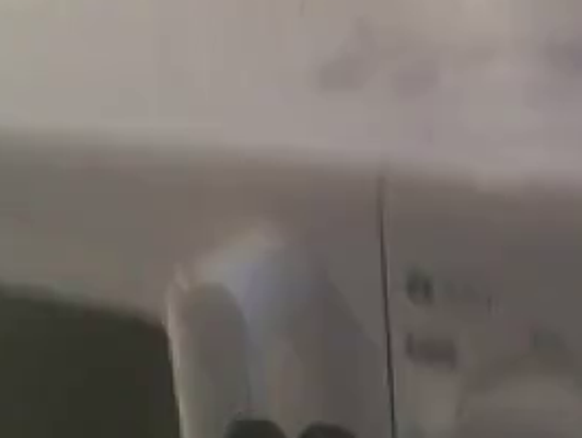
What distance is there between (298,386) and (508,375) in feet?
0.169

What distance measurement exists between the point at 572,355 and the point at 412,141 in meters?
0.059

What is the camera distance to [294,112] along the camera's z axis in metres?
0.277

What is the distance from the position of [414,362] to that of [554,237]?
1.75 inches

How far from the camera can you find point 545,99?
0.268 meters

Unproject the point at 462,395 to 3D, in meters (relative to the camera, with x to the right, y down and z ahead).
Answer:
(0.036, 0.037, 0.229)

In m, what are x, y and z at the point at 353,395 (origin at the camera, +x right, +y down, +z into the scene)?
(0.014, 0.040, 0.246)

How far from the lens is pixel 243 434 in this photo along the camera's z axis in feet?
0.366

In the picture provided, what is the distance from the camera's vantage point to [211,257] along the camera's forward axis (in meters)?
0.236

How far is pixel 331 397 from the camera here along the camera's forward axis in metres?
0.250

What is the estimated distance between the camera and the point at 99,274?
0.947 ft

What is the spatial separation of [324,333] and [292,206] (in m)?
0.030

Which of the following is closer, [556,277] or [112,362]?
[556,277]

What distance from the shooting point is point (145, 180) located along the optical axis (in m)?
0.267

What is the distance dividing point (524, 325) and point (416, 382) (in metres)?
0.030

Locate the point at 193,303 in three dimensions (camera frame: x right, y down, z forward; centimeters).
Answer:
(-2.1, 1.8, 22.7)

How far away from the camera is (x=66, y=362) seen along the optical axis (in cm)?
32.3

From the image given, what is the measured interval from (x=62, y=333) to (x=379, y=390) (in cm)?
11.7

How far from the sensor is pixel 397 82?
30.3cm
